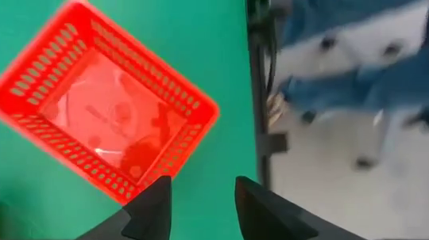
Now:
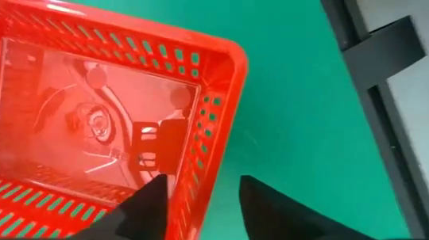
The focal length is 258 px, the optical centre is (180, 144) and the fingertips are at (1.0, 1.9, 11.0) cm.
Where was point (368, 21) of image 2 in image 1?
[270, 127]
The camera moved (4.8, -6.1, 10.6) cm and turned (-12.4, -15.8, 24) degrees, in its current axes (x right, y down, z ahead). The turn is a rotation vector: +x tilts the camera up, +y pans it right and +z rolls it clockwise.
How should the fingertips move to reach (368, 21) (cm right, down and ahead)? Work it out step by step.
In image 1: (270, 127)
Lens distortion: small, but there's too little parallax to triangulate reliably
Depth ≈ 15.8 cm
Right of the camera ≈ 11.6 cm
Down from the camera ≈ -7.7 cm
From the fingertips = (right, down, depth) - fingertips = (11.6, -7.7, 15.8) - (1.0, 1.9, 11.0) = (10.6, -9.6, 4.8) cm
If I closed now, would that point be between the fingertips? no
